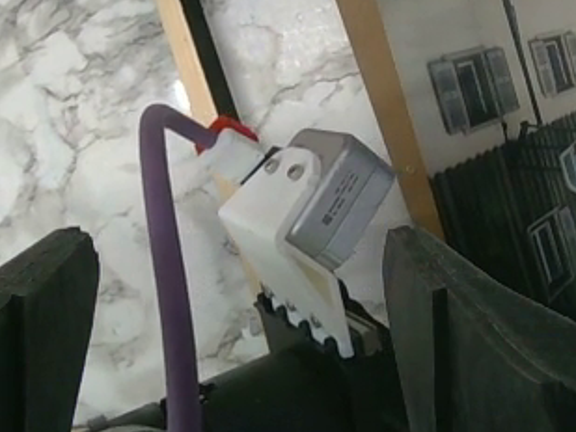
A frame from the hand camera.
the spot at column 77, row 377 distance to camera = 0.137 m
lens-to-backing panel at column 362, row 32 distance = 0.352 m
nearer the camera, the spot at column 138, row 32 or the spot at column 541, row 196 = the spot at column 541, row 196
the spot at column 40, row 261 camera distance = 0.121 m
the spot at column 500, row 412 z-depth = 0.082 m
farther of the spot at column 466, row 86 and the spot at column 36, row 237 = the spot at column 36, row 237
Euclidean distance the backing panel at column 362, row 32 to the spot at column 138, row 32 = 0.135 m
